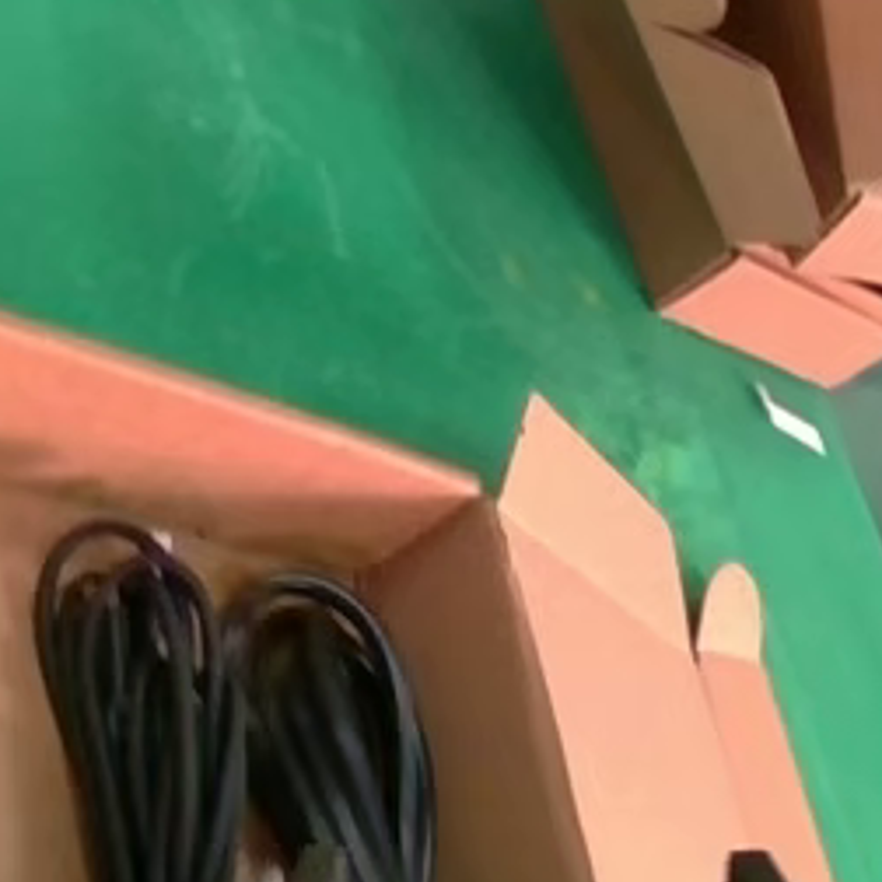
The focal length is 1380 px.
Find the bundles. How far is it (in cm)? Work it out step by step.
Pixel: (229, 729)
Edge pixels: (68, 762), (243, 727)
Span in the image = √((243 − 68)² + (762 − 727)²) = 178 px
True span ≈ 3.8 cm
Distance = focal length × true span ÷ span in the image = 1380 × 3.8 ÷ 178 = 29.5 cm
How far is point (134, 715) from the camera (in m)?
0.289
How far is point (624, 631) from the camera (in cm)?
43.7
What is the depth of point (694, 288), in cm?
62.8
